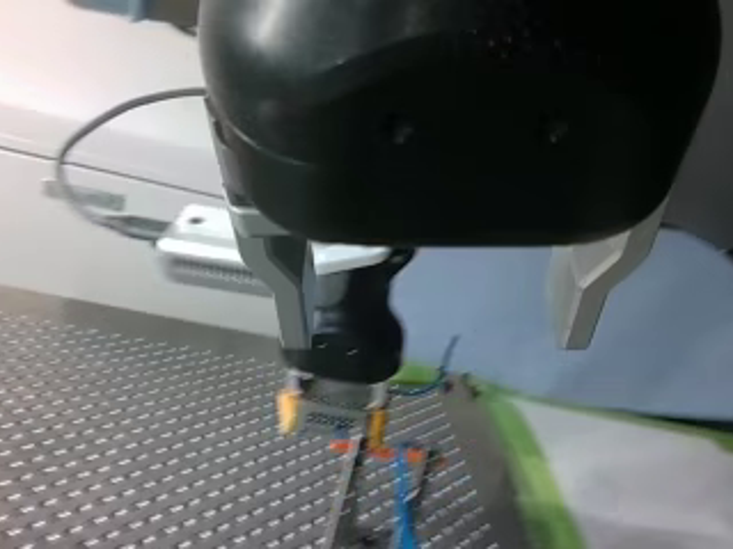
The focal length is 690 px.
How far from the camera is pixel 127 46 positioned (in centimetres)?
128.1

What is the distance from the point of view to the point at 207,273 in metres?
0.315

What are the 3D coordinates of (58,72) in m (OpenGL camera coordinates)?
(-0.554, 0.365, -1.285)

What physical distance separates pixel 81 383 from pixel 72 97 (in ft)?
3.014

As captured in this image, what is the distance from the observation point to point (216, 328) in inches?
27.61

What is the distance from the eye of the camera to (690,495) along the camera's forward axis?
632 millimetres

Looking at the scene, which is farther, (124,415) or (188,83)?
(188,83)

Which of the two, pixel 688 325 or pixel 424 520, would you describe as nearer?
pixel 424 520

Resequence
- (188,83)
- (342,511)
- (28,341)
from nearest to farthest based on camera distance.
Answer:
(342,511)
(28,341)
(188,83)

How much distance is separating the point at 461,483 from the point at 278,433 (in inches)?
5.84

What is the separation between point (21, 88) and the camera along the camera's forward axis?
1.288m

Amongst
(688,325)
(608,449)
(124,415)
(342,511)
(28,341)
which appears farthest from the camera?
(688,325)

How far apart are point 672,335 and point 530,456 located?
1.361 feet

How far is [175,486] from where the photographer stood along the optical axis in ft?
1.479

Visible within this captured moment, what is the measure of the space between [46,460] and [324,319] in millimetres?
206

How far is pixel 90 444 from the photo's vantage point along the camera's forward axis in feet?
1.549

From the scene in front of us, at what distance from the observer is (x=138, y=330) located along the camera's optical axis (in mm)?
655

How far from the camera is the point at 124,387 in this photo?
1.812 ft

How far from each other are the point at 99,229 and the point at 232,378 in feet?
2.032

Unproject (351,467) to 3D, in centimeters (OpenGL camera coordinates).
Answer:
(-0.5, -6.7, -23.9)

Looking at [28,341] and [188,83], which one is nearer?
[28,341]

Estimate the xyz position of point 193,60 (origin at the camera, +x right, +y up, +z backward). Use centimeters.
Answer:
(-31.6, 39.2, -129.9)

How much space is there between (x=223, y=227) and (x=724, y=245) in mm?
1073
